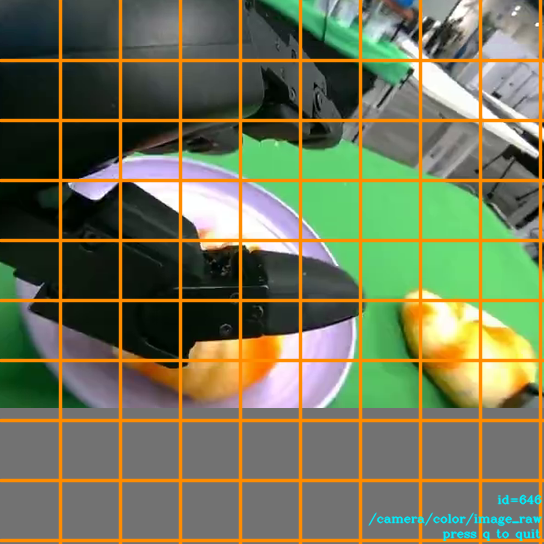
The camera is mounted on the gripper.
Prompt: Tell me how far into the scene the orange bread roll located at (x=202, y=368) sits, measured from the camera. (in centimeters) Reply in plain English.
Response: Roughly 15.6 centimeters.

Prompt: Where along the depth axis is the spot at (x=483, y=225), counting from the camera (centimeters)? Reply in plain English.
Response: Around 56.1 centimeters.

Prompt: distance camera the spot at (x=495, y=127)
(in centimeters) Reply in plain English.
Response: Roughly 116.8 centimeters.

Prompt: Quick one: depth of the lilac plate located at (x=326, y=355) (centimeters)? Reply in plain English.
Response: Close to 21.4 centimeters.

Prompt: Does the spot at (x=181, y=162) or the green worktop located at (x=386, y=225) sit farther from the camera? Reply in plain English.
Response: Farther: the green worktop located at (x=386, y=225)

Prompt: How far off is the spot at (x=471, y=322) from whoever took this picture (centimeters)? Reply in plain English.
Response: Approximately 26.4 centimeters.

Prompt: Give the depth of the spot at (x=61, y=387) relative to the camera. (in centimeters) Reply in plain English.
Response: 15.3 centimeters from the camera.

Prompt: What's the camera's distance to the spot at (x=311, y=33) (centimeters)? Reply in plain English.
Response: That's 84.1 centimeters.

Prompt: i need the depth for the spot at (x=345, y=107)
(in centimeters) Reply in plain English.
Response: 97.6 centimeters from the camera.

